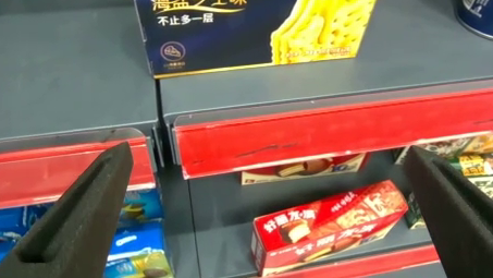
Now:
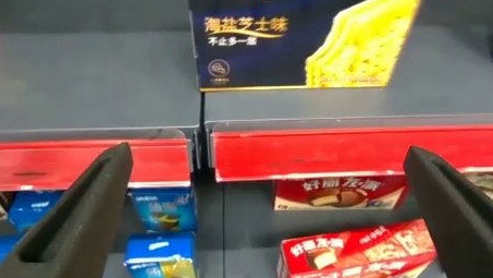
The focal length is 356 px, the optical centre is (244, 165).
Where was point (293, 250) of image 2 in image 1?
[266, 226]
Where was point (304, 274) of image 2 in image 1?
[279, 249]
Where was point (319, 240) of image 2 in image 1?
[291, 213]
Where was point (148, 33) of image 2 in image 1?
[83, 11]
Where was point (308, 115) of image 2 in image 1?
[278, 97]
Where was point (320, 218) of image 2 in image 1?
[288, 187]
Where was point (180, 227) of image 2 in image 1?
[146, 215]
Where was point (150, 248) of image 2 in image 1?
[118, 243]
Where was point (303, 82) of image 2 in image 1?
[268, 59]
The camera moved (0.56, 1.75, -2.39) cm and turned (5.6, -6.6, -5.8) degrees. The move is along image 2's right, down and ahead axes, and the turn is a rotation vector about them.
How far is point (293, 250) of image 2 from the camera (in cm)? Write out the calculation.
In image 1: (266, 226)
Lens distortion: small
Without the rotation = (266, 226) rotated by (-5.6, 6.6, 5.8) degrees = (300, 268)
Disparity in y = 268 − 250 = 18 px
Pixels from centre = 268 − 165 = 103 px
Depth = (focal length × move down − pixels from centre × move ahead) / disparity = (356 × 1.75 − 103 × (-2.39)) / 18 = (623 − (-246.17)) / 18 = 869.17 / 18 = 48.3 cm
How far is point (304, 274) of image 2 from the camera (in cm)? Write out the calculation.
In image 1: (279, 249)
Lens distortion: small
Without the rotation = (279, 249) rotated by (-5.6, 6.6, 5.8) degrees = (312, 294)
Disparity in y = 294 − 274 = 20 px
Pixels from centre = 294 − 165 = 129 px
Depth = (focal length × move down − pixels from centre × move ahead) / disparity = (356 × 1.75 − 129 × (-2.39)) / 20 = (623 − (-308.31)) / 20 = 931.31 / 20 = 46.6 cm
